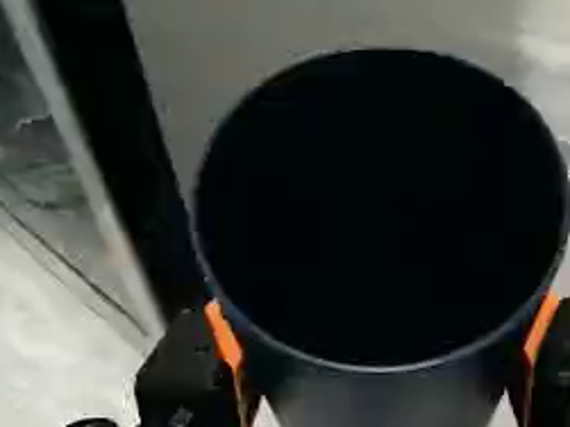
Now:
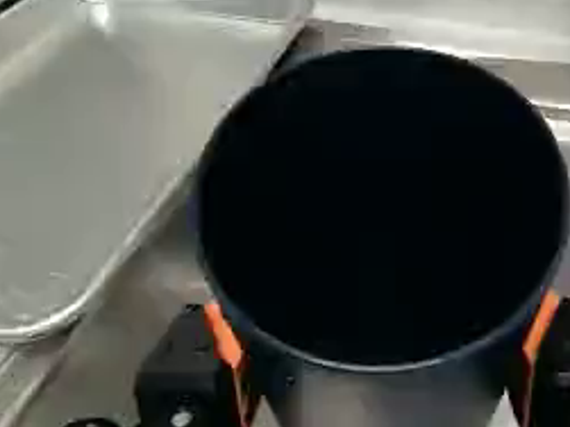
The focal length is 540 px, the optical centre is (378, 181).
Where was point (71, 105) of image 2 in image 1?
hidden
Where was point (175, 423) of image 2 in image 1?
on the gripper
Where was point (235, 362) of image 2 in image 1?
on the gripper
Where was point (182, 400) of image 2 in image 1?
on the gripper
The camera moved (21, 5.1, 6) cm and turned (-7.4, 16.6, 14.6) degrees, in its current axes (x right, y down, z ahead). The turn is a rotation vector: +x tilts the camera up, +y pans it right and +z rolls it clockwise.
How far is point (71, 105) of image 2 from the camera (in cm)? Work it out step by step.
Same point in image 1: hidden, so can't triangulate
Depth by eye ≈ 37.8 cm
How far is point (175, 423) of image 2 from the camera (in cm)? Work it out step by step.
Same point in image 1: it moves with the camera, so can't triangulate
Depth by eye ≈ 11.8 cm
